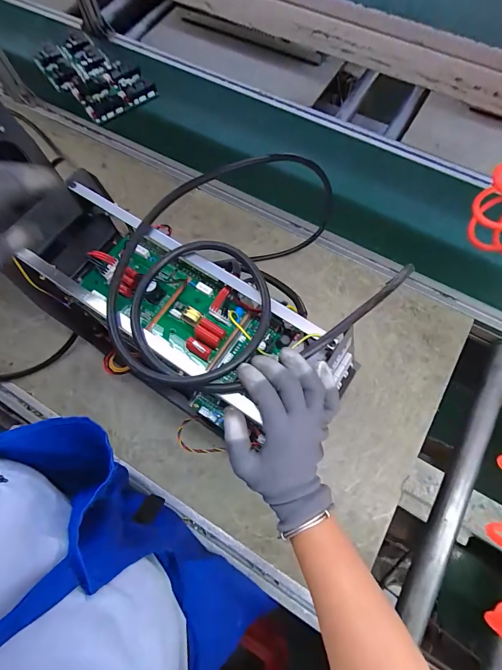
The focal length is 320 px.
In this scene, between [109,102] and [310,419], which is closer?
[310,419]

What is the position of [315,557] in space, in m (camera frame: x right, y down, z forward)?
(0.055, 0.189, 0.273)

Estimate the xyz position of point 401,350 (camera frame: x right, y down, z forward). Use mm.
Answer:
(304, 31, 651)

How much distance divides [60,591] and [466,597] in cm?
145.4

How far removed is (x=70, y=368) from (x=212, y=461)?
0.354 metres

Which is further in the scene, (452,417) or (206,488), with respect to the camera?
(452,417)

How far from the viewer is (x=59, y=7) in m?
1.055

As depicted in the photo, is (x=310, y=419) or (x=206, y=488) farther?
(x=206, y=488)

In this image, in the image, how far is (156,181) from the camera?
0.817 meters

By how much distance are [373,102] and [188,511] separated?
4.826 feet

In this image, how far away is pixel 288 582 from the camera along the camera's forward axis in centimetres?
52.8

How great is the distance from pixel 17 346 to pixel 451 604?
1553 millimetres

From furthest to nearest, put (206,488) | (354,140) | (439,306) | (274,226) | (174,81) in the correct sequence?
(174,81), (354,140), (274,226), (439,306), (206,488)

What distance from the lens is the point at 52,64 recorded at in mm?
979

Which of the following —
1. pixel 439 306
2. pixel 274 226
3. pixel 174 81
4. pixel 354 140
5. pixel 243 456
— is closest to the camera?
pixel 243 456

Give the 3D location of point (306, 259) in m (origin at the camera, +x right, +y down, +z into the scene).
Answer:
(0.125, -0.171, 0.736)

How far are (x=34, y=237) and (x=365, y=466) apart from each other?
59.8cm

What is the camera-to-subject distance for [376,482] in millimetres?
573

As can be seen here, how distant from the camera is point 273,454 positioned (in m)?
0.298

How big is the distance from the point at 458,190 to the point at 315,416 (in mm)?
850

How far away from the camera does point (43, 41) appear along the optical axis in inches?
37.80

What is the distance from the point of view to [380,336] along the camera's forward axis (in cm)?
66.4

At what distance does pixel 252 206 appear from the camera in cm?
78.0
